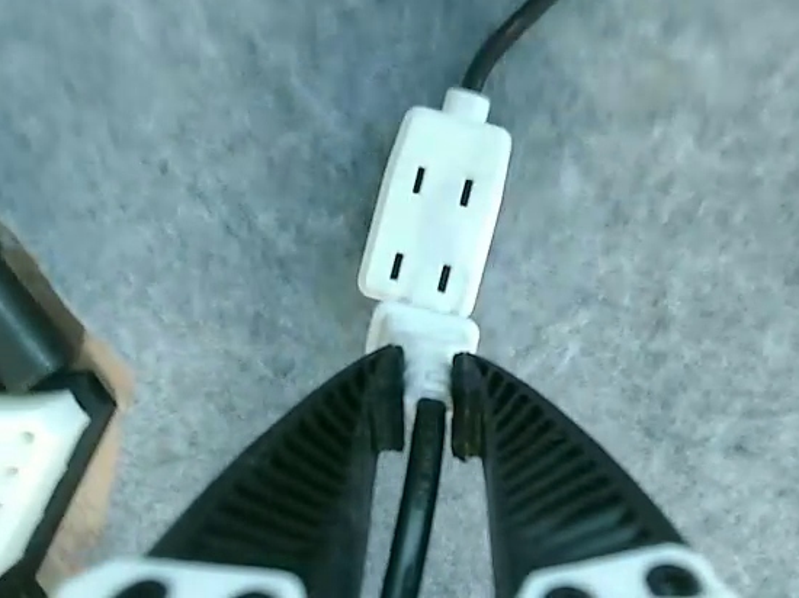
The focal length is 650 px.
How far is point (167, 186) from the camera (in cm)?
18.0
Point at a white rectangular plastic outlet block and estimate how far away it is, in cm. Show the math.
Pixel: (437, 206)
Edge pixels: (413, 304), (467, 92)
Span in pixels = √((467 − 413)² + (304 − 92)²) = 219 px
Physical span ≈ 5.4 cm
Depth = focal length × physical span ÷ span in pixels = 650 × 5.4 ÷ 219 = 16.0 cm
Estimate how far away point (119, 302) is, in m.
0.18
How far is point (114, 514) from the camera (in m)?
0.19
